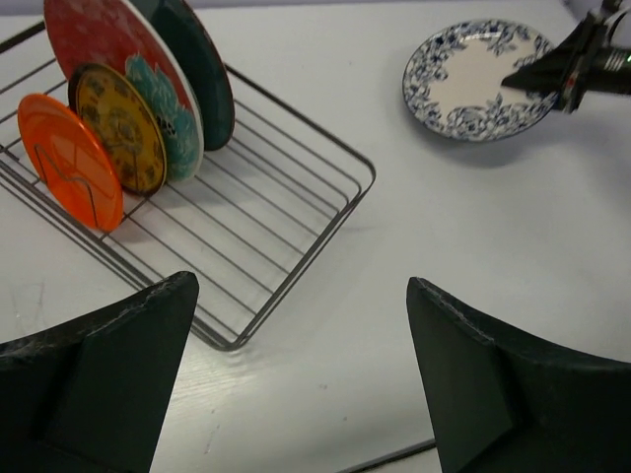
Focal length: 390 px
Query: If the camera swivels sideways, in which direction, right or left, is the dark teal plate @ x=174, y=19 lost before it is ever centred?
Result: right
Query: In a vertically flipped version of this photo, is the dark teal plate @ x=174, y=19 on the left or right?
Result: left
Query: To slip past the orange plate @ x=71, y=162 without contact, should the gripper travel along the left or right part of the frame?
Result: right
